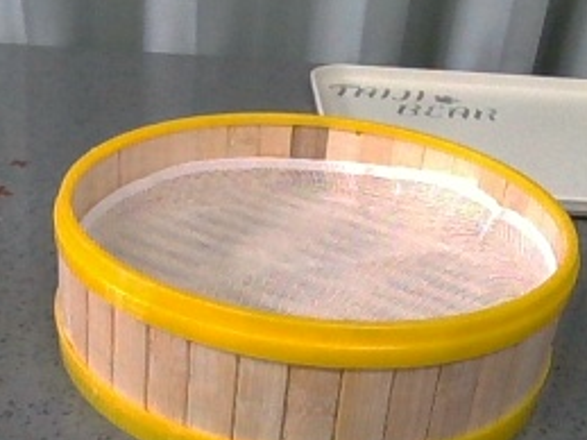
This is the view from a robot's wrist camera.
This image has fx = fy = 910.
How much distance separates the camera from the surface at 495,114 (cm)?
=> 76.9 cm.
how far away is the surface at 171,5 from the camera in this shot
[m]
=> 0.827 m.
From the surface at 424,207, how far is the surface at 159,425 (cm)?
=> 20.2 cm.
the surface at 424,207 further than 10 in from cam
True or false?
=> True.
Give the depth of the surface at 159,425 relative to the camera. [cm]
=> 31.9 cm.
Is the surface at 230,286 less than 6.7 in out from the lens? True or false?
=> False.
